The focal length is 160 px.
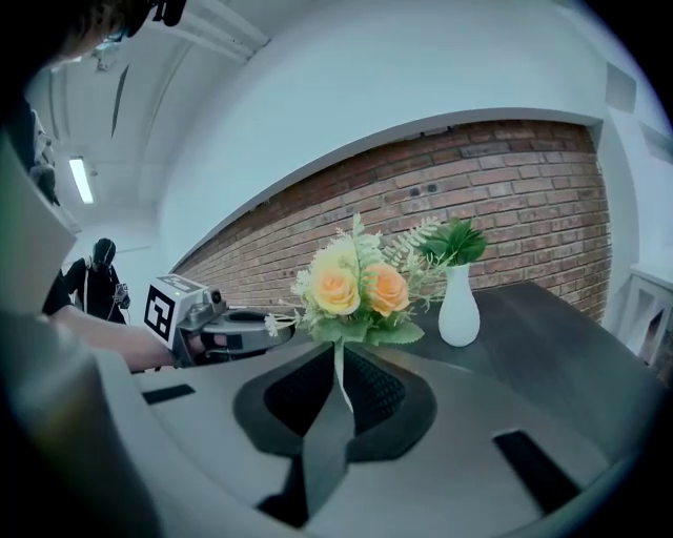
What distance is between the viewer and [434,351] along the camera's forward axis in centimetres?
33.1

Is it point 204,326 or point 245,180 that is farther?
point 245,180

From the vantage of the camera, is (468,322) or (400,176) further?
(400,176)

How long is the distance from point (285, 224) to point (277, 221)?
0.236 feet

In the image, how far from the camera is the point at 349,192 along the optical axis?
0.683 m

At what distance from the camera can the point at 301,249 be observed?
0.864 m

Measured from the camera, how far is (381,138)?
1.626 feet

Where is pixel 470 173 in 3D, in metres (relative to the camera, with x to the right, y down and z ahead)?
(0.522, -0.361, 0.456)

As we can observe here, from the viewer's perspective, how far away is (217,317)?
0.196 m

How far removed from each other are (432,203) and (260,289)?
1.173 metres

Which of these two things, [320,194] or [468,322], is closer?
[468,322]

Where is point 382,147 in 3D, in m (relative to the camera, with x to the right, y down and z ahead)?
(0.197, -0.510, 0.575)

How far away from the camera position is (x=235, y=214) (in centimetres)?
91.4

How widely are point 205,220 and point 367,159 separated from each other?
1.304 m

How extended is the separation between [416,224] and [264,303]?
1.107 meters

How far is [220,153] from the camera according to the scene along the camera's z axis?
84.0cm

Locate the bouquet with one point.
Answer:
(358, 289)

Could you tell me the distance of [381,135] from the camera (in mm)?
476
